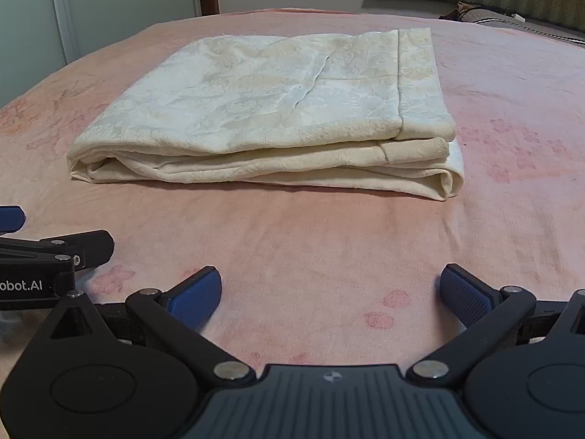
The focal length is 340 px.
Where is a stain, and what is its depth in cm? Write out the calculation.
Location: (377, 320)
Endpoints: (364, 320), (393, 320)
Span in the image = 393 - 364 = 29 px
True span ≈ 1.1 cm
Depth = focal length × true span / span in the image = 340 × 1.1 / 29 = 12.9 cm
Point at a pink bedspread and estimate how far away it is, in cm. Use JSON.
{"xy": [581, 150], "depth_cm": 22.1}
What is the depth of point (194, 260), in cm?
15.1
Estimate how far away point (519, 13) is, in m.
1.07
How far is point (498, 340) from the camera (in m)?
0.06
